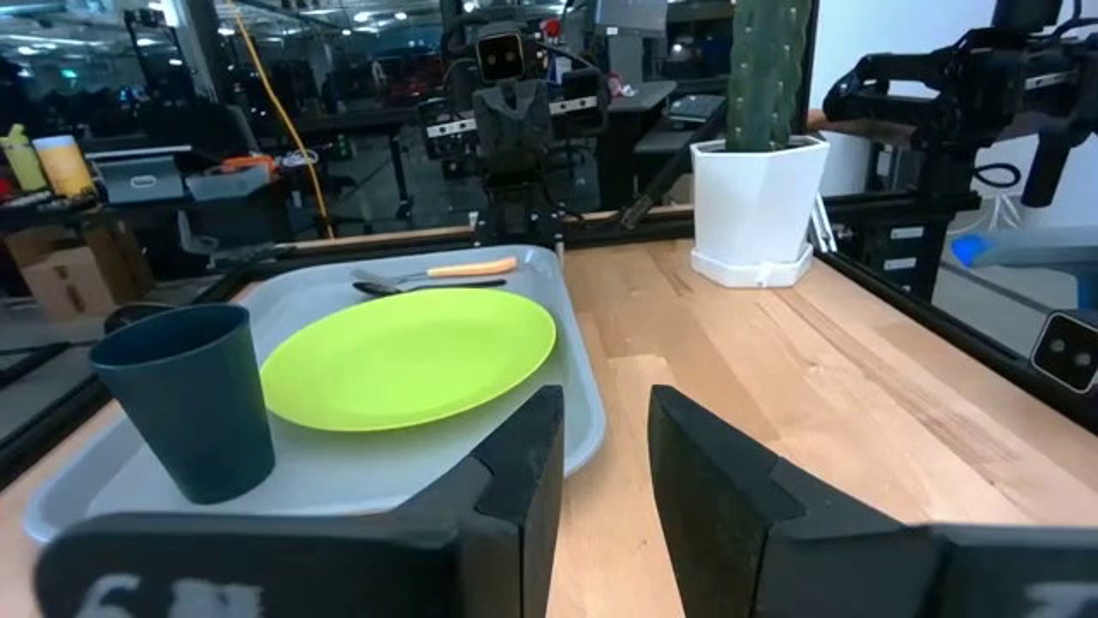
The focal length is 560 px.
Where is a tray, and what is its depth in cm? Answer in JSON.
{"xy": [345, 472], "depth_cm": 35.8}
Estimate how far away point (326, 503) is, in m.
0.32
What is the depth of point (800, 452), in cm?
34.0
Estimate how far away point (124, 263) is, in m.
2.76
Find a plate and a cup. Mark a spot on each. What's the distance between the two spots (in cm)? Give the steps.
Plate: pixel (417, 354), depth ~ 49.2 cm
Cup: pixel (174, 363), depth ~ 29.1 cm
Difference across the image ~ 8.1 cm
Depth difference = 49.2 - 29.1 = 20.1 cm
Total distance = sqrt(difference across the image**2 + depth difference**2) = sqrt(8.1**2 + 20.1**2) = 21.7 cm
